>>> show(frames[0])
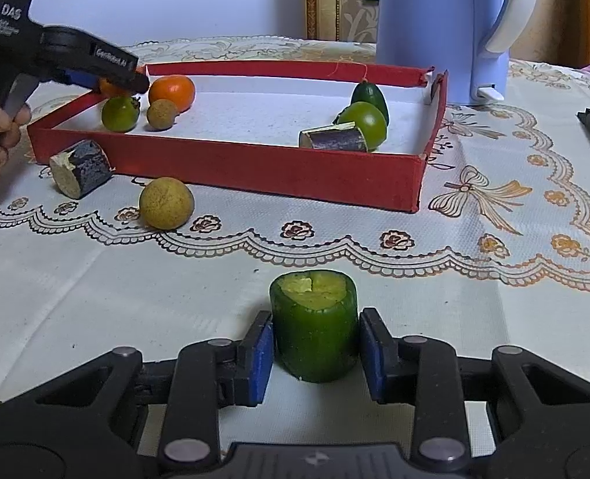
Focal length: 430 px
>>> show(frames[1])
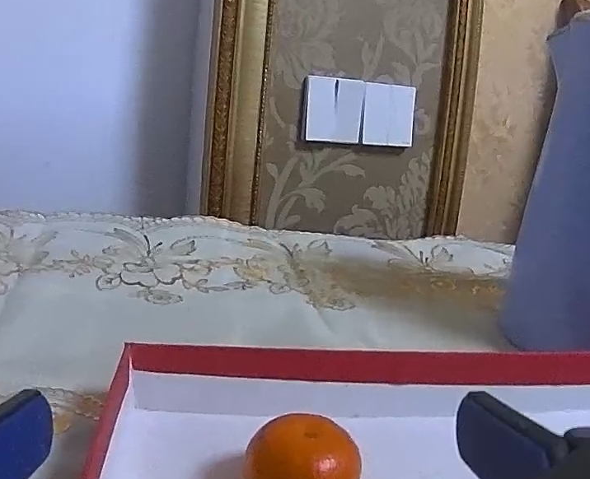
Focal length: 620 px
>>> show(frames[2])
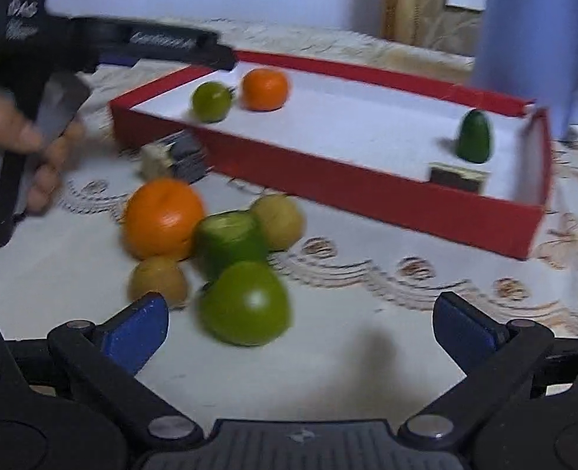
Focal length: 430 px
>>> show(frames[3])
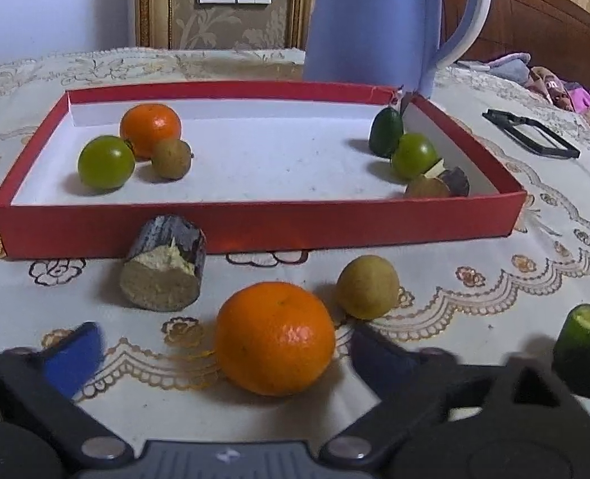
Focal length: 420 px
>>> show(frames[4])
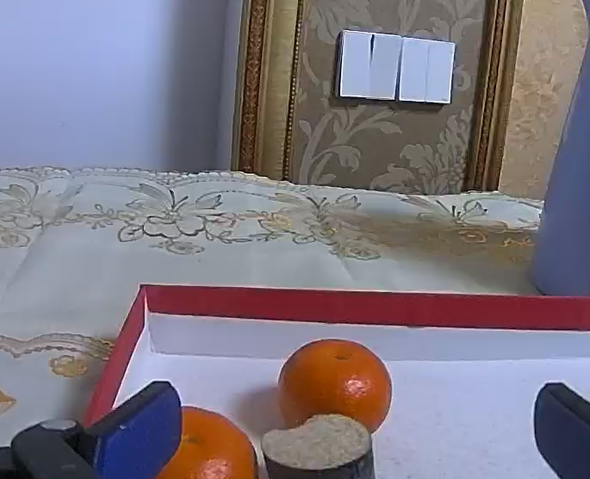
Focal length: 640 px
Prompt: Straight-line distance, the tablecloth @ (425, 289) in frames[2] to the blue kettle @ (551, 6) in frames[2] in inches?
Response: Roughly 12.0 in in a straight line.

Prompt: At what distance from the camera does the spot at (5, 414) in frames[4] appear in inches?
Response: 9.6 in from the camera.

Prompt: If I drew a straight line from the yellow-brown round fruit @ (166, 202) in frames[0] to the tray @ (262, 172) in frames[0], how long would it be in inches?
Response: 2.4 in or so.

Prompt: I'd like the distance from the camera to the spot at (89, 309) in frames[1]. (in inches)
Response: The camera is 14.9 in from the spot at (89, 309) in frames[1].

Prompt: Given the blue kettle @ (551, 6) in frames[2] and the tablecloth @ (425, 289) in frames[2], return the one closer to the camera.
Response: The closer one is the tablecloth.

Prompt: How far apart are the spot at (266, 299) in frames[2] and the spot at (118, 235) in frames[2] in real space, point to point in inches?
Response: I'd say 4.6 in.

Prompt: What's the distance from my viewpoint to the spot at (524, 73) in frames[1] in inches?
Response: That's 40.2 in.

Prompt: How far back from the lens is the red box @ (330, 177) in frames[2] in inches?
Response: About 10.0 in.

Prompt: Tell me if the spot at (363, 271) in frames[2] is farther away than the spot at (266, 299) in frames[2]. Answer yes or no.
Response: yes

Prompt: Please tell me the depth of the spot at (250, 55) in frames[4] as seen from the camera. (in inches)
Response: 31.2 in from the camera.

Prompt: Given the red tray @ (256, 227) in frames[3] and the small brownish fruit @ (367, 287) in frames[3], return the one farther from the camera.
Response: I think the red tray.

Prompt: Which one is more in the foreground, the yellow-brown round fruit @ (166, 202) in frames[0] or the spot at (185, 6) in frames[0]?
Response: The nearer one is the yellow-brown round fruit @ (166, 202) in frames[0].

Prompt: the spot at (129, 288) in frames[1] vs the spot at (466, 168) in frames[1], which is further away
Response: The spot at (466, 168) in frames[1] is deeper.

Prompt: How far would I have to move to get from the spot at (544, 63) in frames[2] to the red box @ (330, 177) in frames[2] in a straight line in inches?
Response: It's about 10.3 in.

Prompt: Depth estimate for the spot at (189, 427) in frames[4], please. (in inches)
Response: About 7.7 in.

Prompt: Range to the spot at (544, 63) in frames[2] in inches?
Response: Somewhere near 13.3 in.

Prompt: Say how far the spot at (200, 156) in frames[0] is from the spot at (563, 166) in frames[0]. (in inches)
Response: Estimated: 10.5 in.

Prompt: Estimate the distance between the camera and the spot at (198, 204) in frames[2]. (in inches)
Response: I'd say 8.7 in.

